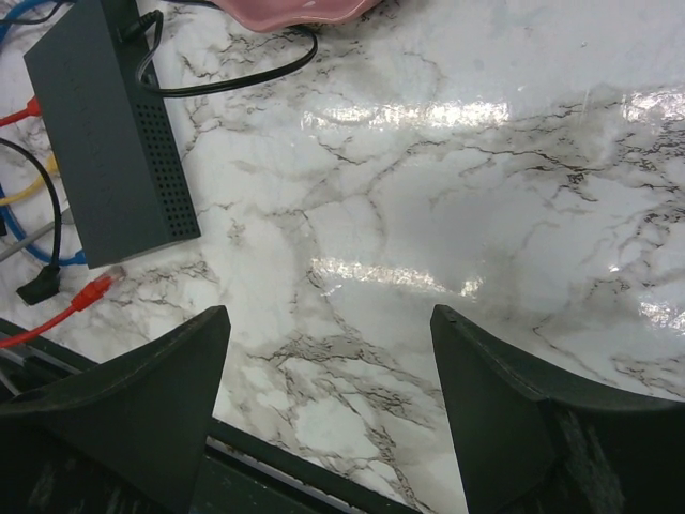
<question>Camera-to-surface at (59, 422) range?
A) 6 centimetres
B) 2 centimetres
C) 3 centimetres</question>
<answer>A</answer>
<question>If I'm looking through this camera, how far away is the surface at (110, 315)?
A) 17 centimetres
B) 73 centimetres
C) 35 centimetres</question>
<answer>C</answer>
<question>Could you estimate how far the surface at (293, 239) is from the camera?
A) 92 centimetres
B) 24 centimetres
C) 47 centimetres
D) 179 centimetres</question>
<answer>B</answer>
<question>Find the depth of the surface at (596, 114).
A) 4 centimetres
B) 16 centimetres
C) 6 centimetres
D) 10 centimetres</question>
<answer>B</answer>
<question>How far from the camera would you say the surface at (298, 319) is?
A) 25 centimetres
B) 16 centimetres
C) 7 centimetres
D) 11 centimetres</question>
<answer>A</answer>
